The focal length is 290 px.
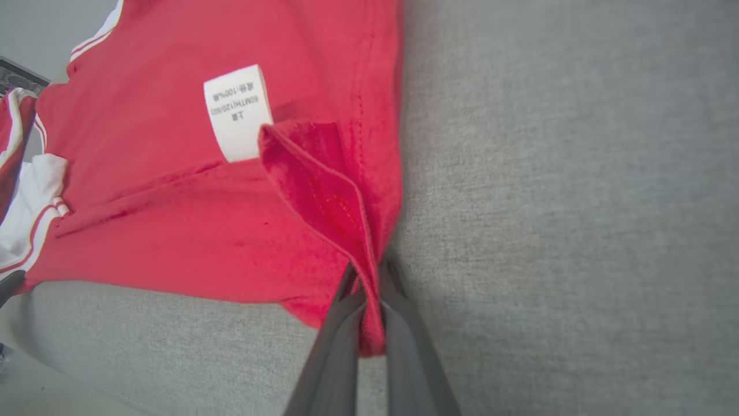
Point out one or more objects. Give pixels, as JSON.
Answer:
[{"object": "white label", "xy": [238, 112]}, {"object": "garment", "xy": [172, 220]}]

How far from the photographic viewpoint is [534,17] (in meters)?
0.10

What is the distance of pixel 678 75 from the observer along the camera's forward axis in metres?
0.07
